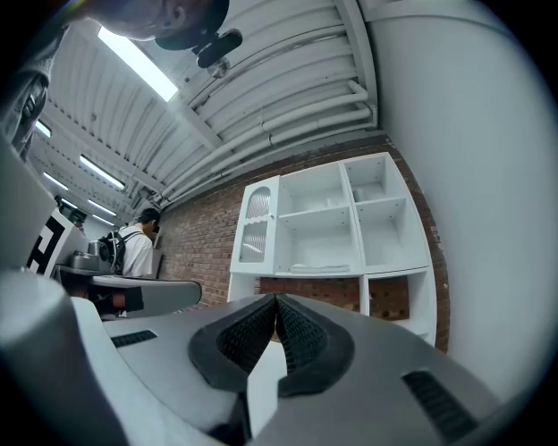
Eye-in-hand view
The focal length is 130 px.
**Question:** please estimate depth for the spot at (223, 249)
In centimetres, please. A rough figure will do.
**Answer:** 131 centimetres

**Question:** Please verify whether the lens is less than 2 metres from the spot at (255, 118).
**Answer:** yes

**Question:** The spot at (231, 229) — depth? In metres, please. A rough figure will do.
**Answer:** 1.39 metres

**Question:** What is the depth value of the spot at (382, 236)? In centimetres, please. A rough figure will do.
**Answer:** 70 centimetres

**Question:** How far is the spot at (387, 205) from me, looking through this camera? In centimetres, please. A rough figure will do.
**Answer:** 57 centimetres

